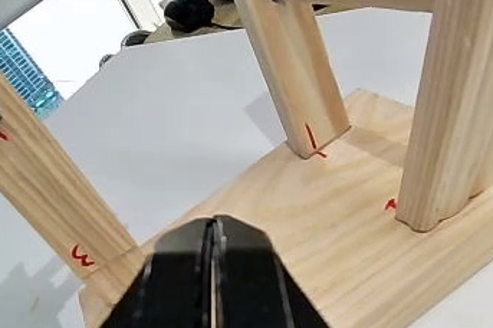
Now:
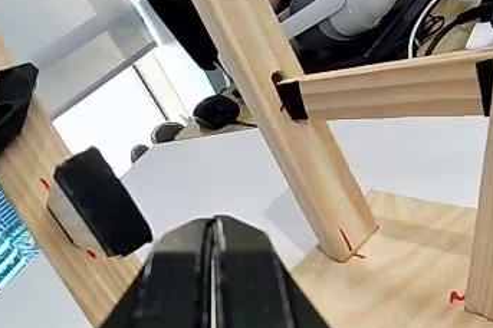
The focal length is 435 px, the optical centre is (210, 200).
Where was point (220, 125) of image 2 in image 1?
[193, 28]
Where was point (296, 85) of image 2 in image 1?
out of view
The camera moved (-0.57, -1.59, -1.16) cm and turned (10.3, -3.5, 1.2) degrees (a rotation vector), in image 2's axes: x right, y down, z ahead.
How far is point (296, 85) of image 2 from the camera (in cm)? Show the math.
Same point in image 1: out of view, so can't triangulate
Depth by eye ≈ 24.2 cm
